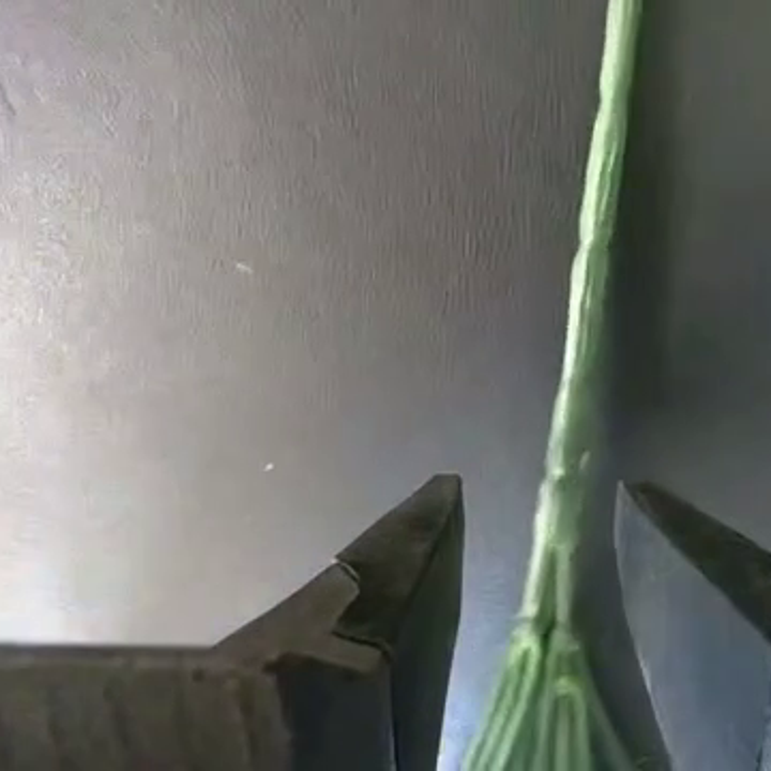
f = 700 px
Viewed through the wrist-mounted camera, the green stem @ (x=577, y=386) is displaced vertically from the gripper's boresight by 0.7 inches up.
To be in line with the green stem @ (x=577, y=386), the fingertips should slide 0.2 inches right.
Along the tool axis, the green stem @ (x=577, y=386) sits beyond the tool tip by 0.5 inches.
